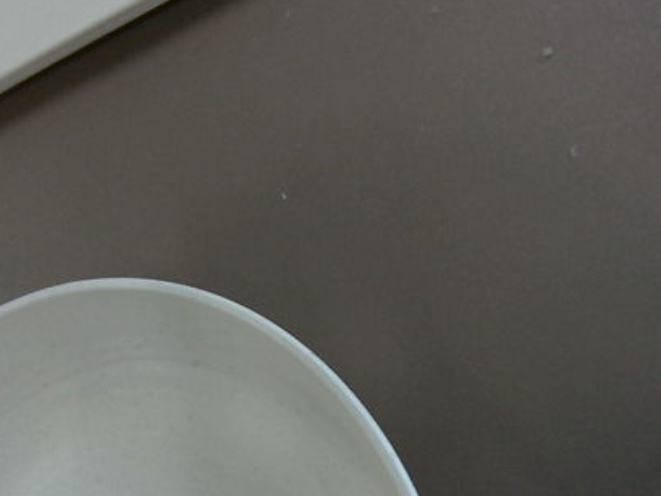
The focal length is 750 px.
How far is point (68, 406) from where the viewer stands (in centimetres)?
22.3

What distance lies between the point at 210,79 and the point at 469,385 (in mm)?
158

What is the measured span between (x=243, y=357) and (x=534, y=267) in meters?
0.092

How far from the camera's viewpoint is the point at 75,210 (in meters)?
0.310

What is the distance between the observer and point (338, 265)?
0.834 ft

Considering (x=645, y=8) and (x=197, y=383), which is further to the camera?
(x=645, y=8)

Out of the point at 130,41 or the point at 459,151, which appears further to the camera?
the point at 130,41

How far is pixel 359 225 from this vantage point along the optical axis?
0.255m

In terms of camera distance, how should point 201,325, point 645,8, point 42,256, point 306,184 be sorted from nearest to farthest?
1. point 201,325
2. point 645,8
3. point 306,184
4. point 42,256

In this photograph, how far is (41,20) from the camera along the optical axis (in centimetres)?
34.6

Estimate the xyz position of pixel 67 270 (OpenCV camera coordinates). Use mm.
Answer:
(-102, 9, 302)

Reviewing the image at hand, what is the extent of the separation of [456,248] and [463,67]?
0.064 metres

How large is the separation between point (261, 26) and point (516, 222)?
13.1 centimetres

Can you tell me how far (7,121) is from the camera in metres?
0.339

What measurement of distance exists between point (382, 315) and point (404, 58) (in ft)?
0.303

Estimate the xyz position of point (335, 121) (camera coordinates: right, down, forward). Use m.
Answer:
(0.002, -0.045, 0.271)

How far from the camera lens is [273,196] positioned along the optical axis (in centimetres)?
27.3

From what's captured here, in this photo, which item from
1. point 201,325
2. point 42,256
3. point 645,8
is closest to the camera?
point 201,325

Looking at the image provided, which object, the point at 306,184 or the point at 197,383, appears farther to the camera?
the point at 306,184

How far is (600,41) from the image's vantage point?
23.9 centimetres

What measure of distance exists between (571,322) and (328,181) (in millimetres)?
98

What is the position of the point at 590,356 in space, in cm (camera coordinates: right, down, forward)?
(7.6, 3.2, 21.2)

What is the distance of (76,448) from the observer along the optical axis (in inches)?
8.71
